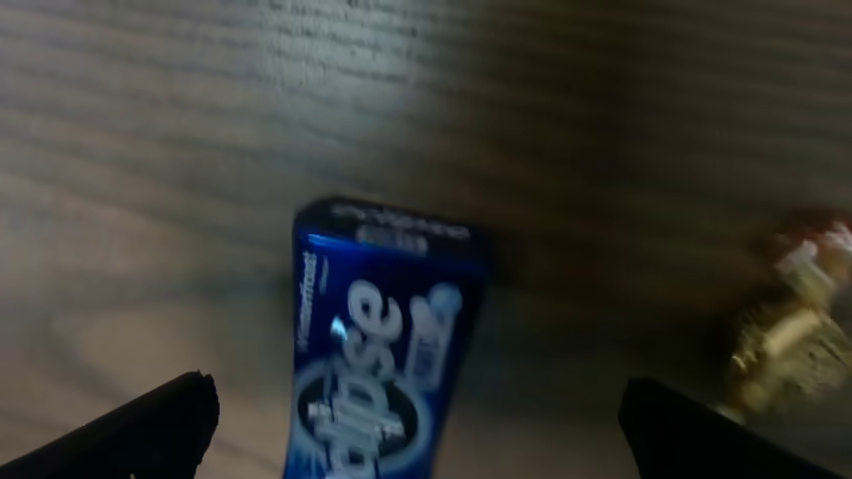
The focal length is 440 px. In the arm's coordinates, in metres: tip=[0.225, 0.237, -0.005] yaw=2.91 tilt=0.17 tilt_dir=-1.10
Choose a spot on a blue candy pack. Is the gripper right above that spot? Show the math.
Blue candy pack: pixel (386, 347)
Spot straight below the gripper: (424, 377)
Gap right in the picture ≈ -0.007 m
Gap up in the picture ≈ 0.013 m
Picture right, in the arm's axes = (cos(yaw), sin(yaw)) = (cos(2.91), sin(2.91)) = (-0.973, 0.230)
Picture up, in the arm's axes = (-sin(yaw), cos(yaw)) = (-0.230, -0.973)
Move = gap right · picture right + gap up · picture up = -0.007 · (-0.973, 0.230) + 0.013 · (-0.230, -0.973) = (0.004, -0.014) m
Goal = tip + move = (0.225, 0.237) + (0.004, -0.014) = (0.229, 0.223) m
Distance to move = √(0.004² + (-0.014)²) = 0.015 m
Lined up (within 0.02 m)? 0.015 < 0.02, so yes
